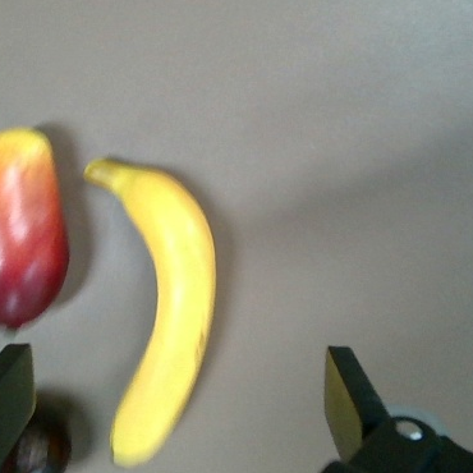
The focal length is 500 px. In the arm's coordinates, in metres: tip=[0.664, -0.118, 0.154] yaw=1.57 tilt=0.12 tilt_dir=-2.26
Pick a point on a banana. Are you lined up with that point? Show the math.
Banana: at (174, 299)
Spot straight below the gripper: (212, 287)
Error right in the image: about -0.021 m
Error up in the image: about -0.005 m
Image right, in the arm's axes = (cos(yaw), sin(yaw)) = (cos(1.57), sin(1.57)) = (0.001, 1.000)
Image up, in the arm's axes = (-sin(yaw), cos(yaw)) = (-1.000, 0.001)
Move = error right * image right + error up * image up = -0.021 * (0.001, 1.000) + (-0.005) * (-1.000, 0.001) = (0.005, -0.021) m
New position = tip + move = (0.664, -0.118) + (0.005, -0.021) = (0.669, -0.139) m
Distance to move = sqrt(0.005^2 + (-0.021)^2) = 0.022 m
Lined up (within 0.02 m)? 0.022 >= 0.02, so no
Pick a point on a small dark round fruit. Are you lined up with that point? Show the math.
Small dark round fruit: at (33, 453)
Spot straight below the gripper: (212, 287)
Error right in the image: about -0.107 m
Error up in the image: about -0.096 m
Image right, in the arm's axes = (cos(yaw), sin(yaw)) = (cos(1.57), sin(1.57)) = (0.001, 1.000)
Image up, in the arm's axes = (-sin(yaw), cos(yaw)) = (-1.000, 0.001)
Move = error right * image right + error up * image up = -0.107 * (0.001, 1.000) + (-0.096) * (-1.000, 0.001) = (0.096, -0.107) m
New position = tip + move = (0.664, -0.118) + (0.096, -0.107) = (0.760, -0.225) m
Distance to move = sqrt(0.096^2 + (-0.107)^2) = 0.144 m
Lined up (within 0.02 m)? 0.144 >= 0.02, so no
